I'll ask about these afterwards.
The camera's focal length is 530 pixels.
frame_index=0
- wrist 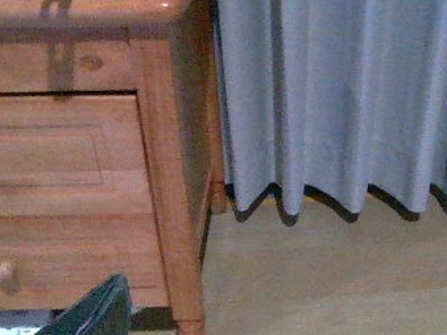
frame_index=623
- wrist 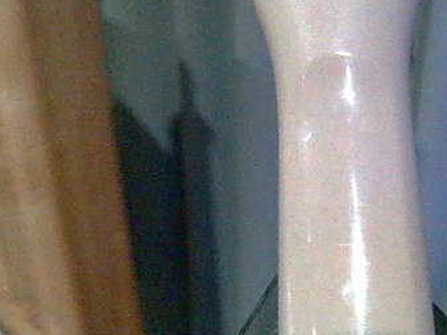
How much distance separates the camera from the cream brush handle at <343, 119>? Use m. 0.080
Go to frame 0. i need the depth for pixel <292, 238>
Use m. 1.013
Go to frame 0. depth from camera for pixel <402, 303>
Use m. 0.850
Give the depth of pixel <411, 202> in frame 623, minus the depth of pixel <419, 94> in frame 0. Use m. -0.768
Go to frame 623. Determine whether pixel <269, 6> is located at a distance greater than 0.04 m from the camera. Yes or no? yes
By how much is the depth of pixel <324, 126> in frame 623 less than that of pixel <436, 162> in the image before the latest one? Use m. 0.860
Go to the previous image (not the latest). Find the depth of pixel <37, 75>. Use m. 0.559
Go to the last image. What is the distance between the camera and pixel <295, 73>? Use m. 0.088
